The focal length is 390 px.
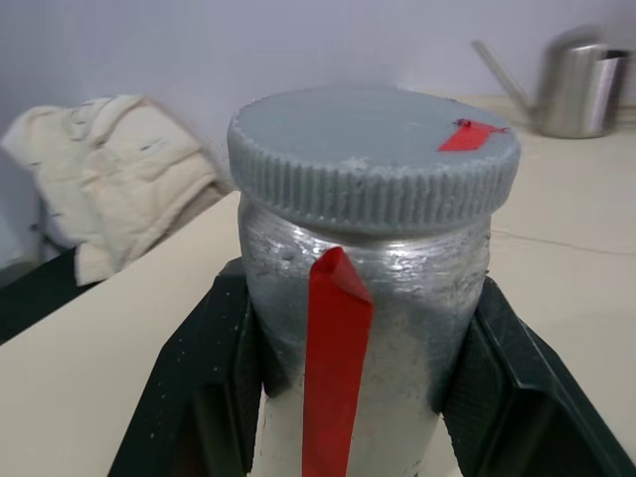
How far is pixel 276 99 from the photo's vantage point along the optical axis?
80mm

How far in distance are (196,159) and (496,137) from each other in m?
0.867

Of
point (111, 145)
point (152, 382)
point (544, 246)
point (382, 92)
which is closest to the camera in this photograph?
point (152, 382)

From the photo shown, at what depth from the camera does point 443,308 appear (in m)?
0.062

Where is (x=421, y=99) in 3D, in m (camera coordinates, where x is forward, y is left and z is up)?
(0.082, -0.022, 0.029)

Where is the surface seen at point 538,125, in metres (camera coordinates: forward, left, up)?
(0.441, -0.250, 0.129)

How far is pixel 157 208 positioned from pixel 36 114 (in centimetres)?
44.6

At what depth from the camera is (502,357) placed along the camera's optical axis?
0.198ft

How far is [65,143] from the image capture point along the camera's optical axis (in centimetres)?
88.8

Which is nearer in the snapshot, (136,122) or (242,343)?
(242,343)

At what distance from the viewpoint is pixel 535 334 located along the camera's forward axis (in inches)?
2.56

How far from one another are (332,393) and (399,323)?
0.017m

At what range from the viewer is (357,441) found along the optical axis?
0.071 meters

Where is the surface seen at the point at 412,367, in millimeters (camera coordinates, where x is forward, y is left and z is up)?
(64, -16, -21)

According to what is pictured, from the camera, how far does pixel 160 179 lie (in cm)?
83.3

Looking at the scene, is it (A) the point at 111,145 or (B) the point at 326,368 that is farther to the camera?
(A) the point at 111,145

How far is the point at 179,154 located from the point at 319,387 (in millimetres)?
878

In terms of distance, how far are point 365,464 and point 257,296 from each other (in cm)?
4.0

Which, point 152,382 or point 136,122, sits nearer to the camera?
point 152,382

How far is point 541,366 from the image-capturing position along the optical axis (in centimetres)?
6.0

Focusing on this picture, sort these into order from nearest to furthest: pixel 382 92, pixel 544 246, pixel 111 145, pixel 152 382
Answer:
1. pixel 152 382
2. pixel 382 92
3. pixel 544 246
4. pixel 111 145

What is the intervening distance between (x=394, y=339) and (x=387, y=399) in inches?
0.52

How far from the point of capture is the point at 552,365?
0.061m
